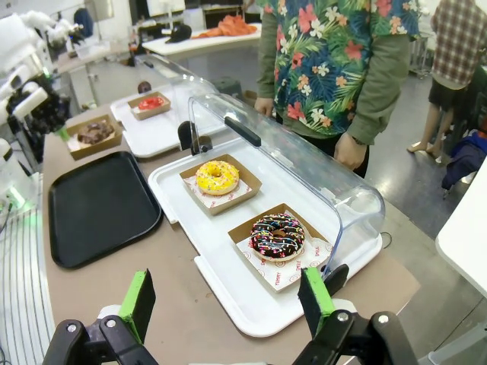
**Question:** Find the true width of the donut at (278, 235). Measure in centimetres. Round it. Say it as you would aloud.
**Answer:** nine centimetres

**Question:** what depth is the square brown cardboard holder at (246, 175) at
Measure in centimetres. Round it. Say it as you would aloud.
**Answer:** sixty-one centimetres

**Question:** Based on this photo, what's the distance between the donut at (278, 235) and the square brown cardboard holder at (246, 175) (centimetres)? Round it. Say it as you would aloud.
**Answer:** nineteen centimetres

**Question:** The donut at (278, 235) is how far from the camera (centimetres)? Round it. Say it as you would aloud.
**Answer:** forty-six centimetres

